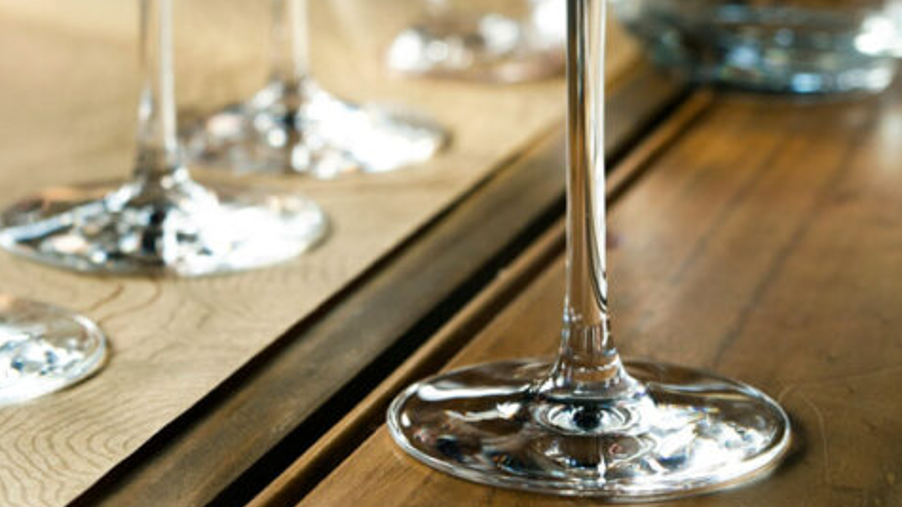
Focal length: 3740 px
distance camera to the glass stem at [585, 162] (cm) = 69
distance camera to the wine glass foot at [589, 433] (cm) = 69
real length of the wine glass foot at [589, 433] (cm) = 7
